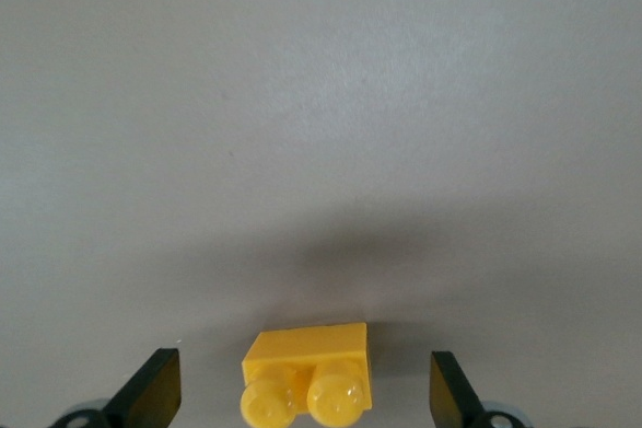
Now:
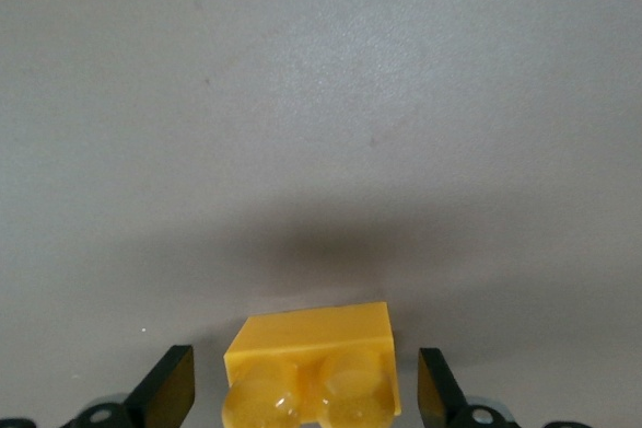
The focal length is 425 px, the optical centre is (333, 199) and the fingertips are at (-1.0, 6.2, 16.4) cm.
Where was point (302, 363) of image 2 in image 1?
[299, 368]
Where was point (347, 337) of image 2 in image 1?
[332, 351]
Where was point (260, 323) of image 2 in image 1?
[269, 337]
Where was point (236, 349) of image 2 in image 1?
[251, 358]
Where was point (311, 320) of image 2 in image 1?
[307, 336]
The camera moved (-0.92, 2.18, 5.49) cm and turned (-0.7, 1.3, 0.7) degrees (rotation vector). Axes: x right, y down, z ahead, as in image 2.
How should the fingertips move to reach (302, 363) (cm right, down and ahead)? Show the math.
Match in image 1: (299, 368)
Lens distortion: small
Without the rotation = (299, 368) rotated by (0.7, -1.3, -0.7) degrees = (291, 363)
Shift in x = 291 - 302 = -11 px
Pixels from centre = 291 - 333 = -42 px
Depth = (focal length × move right - pixels from centre × move ahead) / shift = (425 × (-0.92) - (-42) × 5.49) / (-11) = (-391 - (-230.58)) / (-11) = -160.42 / (-11) = 14.6 cm
Right of the camera = (x - centre x) × depth / focal length = (302 - 333) × 14.6 / 425 = -1.1 cm
Down from the camera = (y - centre y) × depth / focal length = (363 - 199) × 14.6 / 425 = 5.6 cm
Offset = (right, down, depth) - fingertips = (-1.1, 5.6, 14.6) - (-1.0, 6.2, 16.4) = (-0.1, -0.6, -1.8) cm
Is that point where the fingertips would close? yes
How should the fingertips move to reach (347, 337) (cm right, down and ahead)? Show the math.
Match in image 1: (332, 351)
Lens distortion: small
Without the rotation = (332, 351) rotated by (0.7, -1.3, -0.7) degrees = (324, 345)
Shift in x = 324 - 347 = -23 px
Pixels from centre = 324 - 333 = -9 px
Depth = (focal length × move right - pixels from centre × move ahead) / shift = (425 × (-0.92) - (-9) × 5.49) / (-23) = (-391 - (-49.41)) / (-23) = -341.59 / (-23) = 14.9 cm
Right of the camera = (x - centre x) × depth / focal length = (347 - 333) × 14.9 / 425 = 0.5 cm
Down from the camera = (y - centre y) × depth / focal length = (337 - 199) × 14.9 / 425 = 4.8 cm
Offset = (right, down, depth) - fingertips = (0.5, 4.8, 14.9) - (-1.0, 6.2, 16.4) = (1.5, -1.4, -1.5) cm
Is that point where the fingertips would close? maybe
